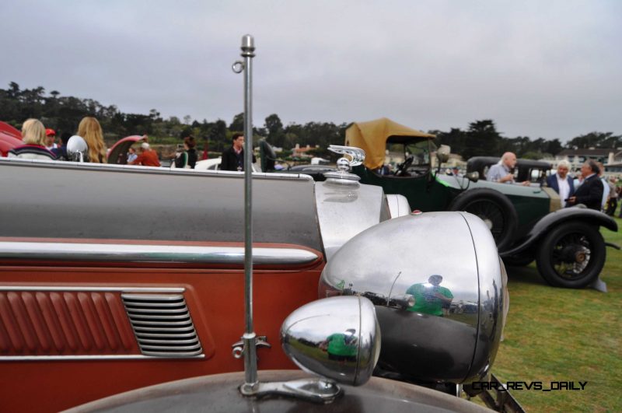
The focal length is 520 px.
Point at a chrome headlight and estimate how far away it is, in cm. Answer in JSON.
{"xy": [428, 293], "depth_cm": 87.9}
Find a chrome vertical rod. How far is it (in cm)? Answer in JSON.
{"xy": [248, 211], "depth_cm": 79.4}
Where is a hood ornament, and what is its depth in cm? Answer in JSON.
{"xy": [345, 165], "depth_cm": 127.7}
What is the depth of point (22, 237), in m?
0.99
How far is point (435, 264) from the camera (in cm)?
89.3
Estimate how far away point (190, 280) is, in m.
1.03
